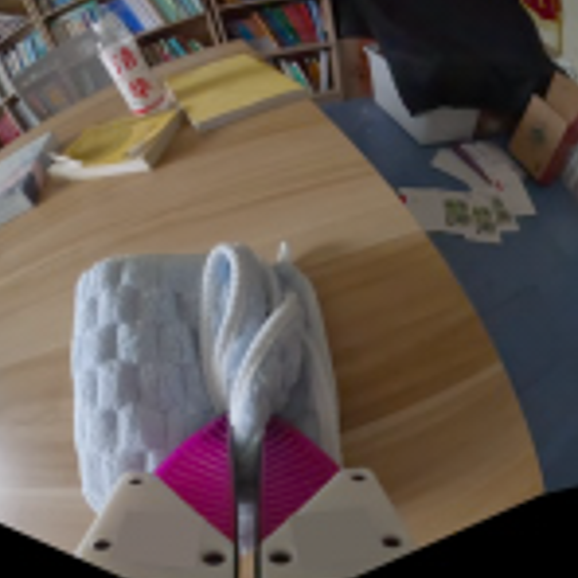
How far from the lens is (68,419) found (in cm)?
23.7

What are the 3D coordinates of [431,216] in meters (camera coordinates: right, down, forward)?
(0.584, -0.285, 1.277)

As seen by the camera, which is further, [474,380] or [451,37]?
[451,37]

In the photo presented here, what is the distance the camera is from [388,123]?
1676 mm

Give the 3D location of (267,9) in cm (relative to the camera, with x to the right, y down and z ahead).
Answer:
(-4.6, -149.1, 136.6)

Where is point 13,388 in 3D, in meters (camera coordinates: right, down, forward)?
(-0.280, 0.107, 0.256)

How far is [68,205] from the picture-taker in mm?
413

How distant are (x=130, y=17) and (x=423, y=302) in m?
1.836

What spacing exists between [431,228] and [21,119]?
2.163 m

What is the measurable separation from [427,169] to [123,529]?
1.648m

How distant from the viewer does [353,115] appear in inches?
69.22

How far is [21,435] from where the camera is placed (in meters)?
0.227

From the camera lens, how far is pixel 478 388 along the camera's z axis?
0.218 m

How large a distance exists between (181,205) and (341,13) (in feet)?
5.819

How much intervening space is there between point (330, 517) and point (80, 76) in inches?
58.44

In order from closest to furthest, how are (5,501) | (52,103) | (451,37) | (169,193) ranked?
(5,501) → (169,193) → (52,103) → (451,37)

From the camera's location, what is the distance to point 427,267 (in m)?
0.280

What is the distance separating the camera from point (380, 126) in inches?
65.40

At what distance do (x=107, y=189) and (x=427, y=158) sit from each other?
149.8 centimetres

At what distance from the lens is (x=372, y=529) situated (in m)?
0.072

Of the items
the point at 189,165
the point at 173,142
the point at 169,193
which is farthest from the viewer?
the point at 173,142

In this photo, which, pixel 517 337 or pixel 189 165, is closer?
pixel 189 165

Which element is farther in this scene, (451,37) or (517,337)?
(451,37)
